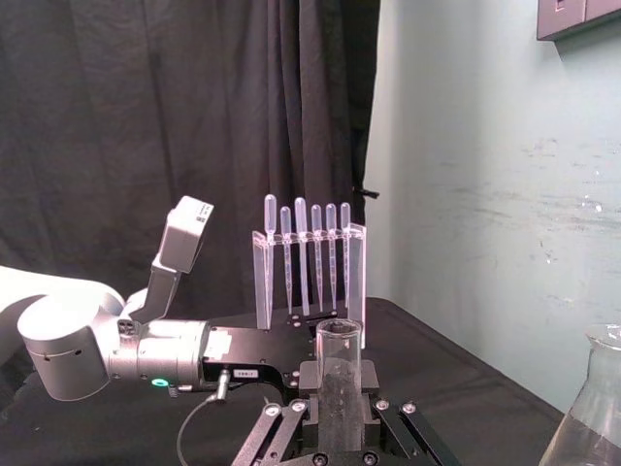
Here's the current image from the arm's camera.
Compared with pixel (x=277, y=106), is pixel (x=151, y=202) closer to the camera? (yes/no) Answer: no
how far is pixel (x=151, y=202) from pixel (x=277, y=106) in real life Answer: 19.1 in
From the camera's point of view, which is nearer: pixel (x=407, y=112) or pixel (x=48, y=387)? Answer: pixel (x=48, y=387)
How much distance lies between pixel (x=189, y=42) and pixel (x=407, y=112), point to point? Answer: 25.6 in
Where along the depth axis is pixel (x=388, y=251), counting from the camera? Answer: 52.3 in
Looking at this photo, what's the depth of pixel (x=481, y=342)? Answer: 36.6 in
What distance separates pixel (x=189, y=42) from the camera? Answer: 41.4 in
